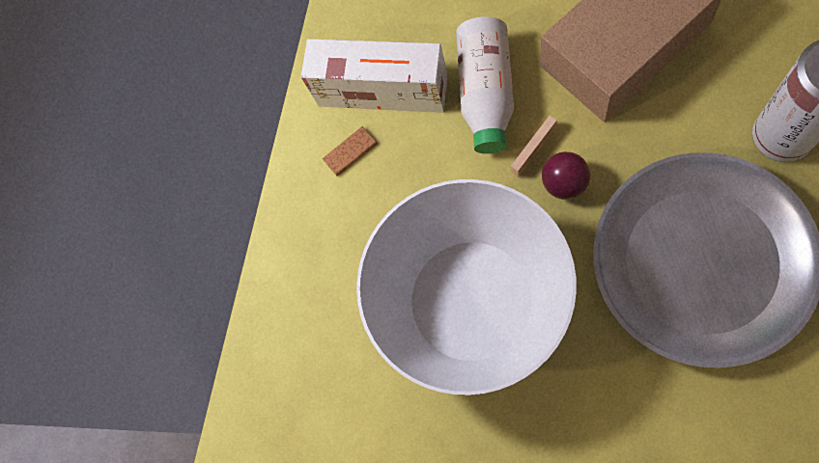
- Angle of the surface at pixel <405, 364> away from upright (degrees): 18
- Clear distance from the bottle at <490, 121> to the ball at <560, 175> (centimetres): 3.8
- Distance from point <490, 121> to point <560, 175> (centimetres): 8.1
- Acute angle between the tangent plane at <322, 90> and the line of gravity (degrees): 0
